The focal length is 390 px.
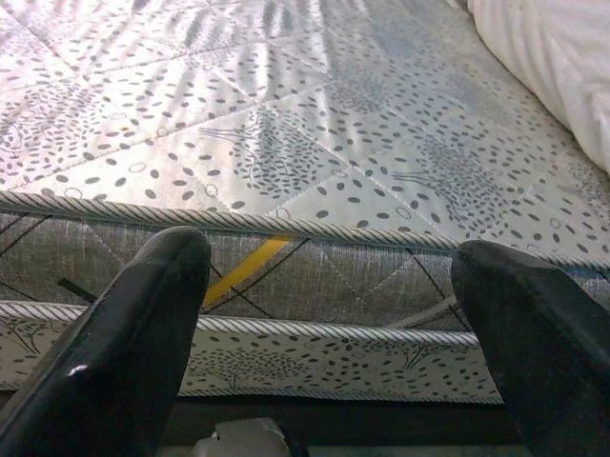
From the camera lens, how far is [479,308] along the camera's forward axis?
0.089 metres

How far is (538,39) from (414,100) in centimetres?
19.8

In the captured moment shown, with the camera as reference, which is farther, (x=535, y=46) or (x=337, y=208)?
(x=535, y=46)

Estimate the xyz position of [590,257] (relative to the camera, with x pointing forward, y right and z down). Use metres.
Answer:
(0.269, 0.196, 0.021)

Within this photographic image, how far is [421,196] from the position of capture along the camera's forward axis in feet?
0.902

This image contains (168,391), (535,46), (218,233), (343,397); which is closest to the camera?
(168,391)

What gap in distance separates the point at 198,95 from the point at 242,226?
0.144 meters

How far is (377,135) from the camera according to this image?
31.8 centimetres

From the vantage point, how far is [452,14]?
628 mm

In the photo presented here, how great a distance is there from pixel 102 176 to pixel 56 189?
0.025 meters

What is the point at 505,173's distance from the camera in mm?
318

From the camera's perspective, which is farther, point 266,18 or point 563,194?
point 266,18

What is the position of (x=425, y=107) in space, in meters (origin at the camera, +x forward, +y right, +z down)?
(0.371, 0.112, -0.116)

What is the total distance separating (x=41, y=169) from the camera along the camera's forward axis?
0.228 meters

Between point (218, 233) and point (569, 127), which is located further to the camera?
point (569, 127)

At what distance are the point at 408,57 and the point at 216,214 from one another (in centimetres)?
34.8

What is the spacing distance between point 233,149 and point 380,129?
12.9 cm

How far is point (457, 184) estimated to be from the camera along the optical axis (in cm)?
29.3

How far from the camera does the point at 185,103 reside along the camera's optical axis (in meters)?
0.301

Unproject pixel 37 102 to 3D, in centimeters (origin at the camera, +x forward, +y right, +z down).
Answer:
(27.0, -19.0, -8.8)

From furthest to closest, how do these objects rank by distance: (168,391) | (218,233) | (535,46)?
(535,46), (218,233), (168,391)

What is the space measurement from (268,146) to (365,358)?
18.2 centimetres

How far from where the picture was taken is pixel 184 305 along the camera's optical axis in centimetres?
8.1
